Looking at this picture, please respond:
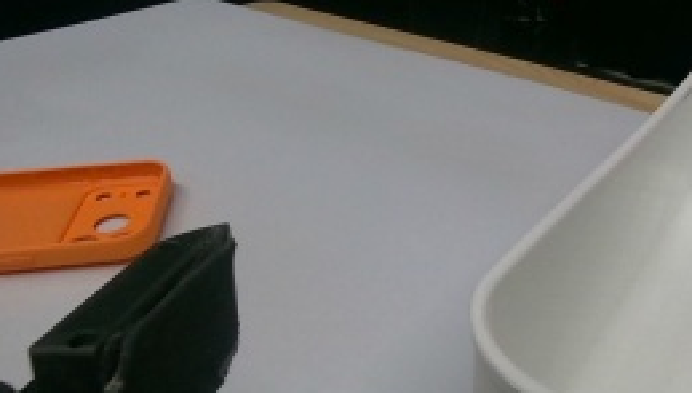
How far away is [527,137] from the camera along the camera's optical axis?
0.371 metres

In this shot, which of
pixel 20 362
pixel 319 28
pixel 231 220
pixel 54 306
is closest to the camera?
pixel 20 362

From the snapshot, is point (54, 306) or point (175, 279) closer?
point (175, 279)

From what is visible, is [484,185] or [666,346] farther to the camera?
[484,185]

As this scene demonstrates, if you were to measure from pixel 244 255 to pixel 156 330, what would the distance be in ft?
0.682

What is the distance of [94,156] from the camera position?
1.205 feet

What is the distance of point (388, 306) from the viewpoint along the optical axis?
0.241 m

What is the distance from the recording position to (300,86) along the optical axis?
0.456 meters

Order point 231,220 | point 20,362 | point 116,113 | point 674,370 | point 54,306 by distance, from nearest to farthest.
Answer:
point 674,370
point 20,362
point 54,306
point 231,220
point 116,113

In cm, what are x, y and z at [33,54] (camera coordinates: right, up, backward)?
(-26.1, 11.9, -52.9)

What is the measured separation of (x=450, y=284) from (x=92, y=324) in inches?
7.86

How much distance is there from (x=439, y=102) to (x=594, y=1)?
1551mm

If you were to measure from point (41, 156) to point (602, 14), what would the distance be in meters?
1.724

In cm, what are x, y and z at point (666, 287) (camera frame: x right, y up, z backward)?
(14.1, -4.0, -23.9)

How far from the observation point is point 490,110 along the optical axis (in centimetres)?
40.9

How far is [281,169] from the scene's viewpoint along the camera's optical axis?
1.131 ft

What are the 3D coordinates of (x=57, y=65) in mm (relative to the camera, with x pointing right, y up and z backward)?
(-232, 106, -507)

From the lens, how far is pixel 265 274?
0.866ft

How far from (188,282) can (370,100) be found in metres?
0.363

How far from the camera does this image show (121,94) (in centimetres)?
44.9

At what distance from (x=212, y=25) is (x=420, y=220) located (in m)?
0.390

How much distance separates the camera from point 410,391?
0.665 feet

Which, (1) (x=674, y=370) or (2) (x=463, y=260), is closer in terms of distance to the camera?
(1) (x=674, y=370)
